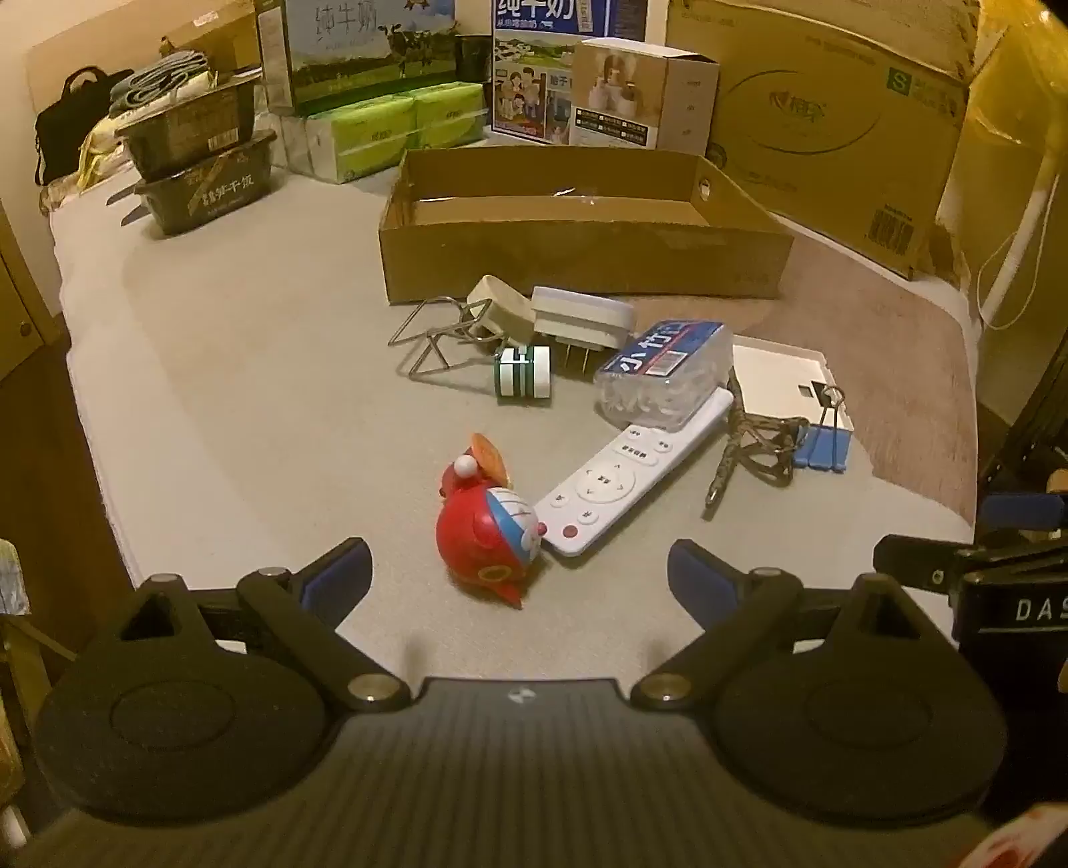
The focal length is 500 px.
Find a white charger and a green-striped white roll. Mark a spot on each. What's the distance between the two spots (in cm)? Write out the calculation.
White charger: pixel (581, 317), depth ≈ 28.6 cm
Green-striped white roll: pixel (524, 373), depth ≈ 28.6 cm
Difference in the image plane ≈ 4.7 cm
Depth difference = 28.6 - 28.6 = 0.0 cm
Total distance = √(difference in the image plane² + depth difference²) = √(4.7² + 0.0²) = 4.7 cm
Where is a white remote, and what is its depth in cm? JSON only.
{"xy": [627, 474], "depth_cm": 24.5}
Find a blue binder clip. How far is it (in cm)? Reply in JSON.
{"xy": [821, 447], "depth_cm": 27.0}
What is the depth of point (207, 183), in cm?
47.5
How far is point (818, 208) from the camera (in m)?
0.500
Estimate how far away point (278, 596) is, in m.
0.079
